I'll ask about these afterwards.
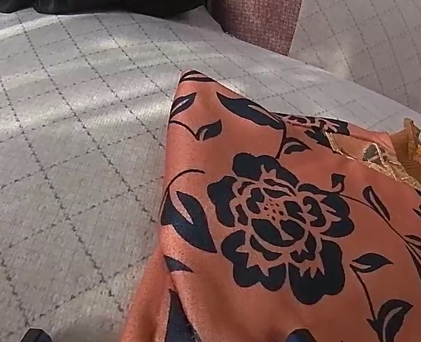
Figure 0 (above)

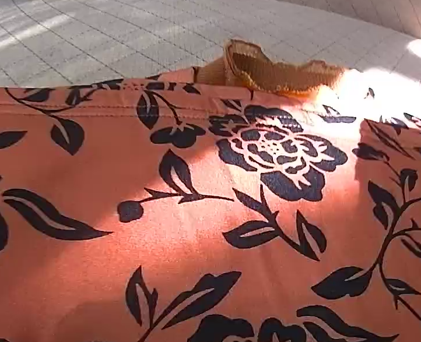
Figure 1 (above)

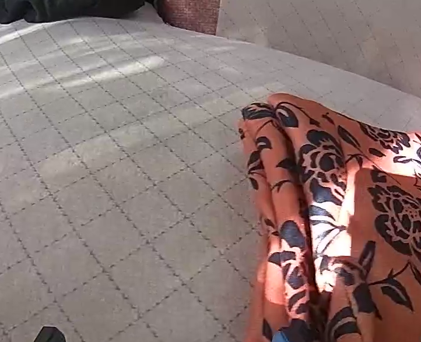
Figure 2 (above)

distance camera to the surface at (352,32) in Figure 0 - 40.5 cm
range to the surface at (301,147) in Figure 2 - 22.9 cm
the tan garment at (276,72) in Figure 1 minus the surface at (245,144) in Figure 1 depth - 7.4 cm
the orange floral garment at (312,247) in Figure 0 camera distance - 14.4 cm
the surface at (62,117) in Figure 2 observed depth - 29.0 cm
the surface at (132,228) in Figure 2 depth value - 21.7 cm
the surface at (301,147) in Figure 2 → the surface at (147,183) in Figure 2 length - 10.8 cm
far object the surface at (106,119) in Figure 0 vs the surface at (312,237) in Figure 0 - The surface at (106,119) in Figure 0
